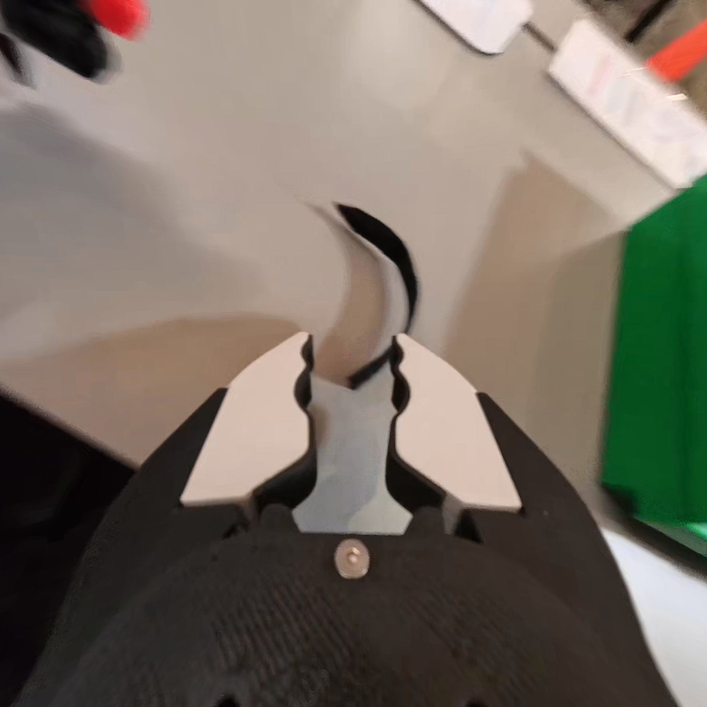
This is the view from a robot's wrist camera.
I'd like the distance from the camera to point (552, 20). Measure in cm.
Point (552, 20) sits about 38.4 cm away.
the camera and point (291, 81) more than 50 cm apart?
No.
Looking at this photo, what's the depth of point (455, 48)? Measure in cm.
Point (455, 48) sits about 30.1 cm away.
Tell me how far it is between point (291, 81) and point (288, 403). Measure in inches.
About 10.2 in, straight-line.
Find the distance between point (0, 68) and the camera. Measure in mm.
Point (0, 68) sits about 161 mm away.
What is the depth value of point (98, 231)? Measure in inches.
Its depth is about 6.1 in.
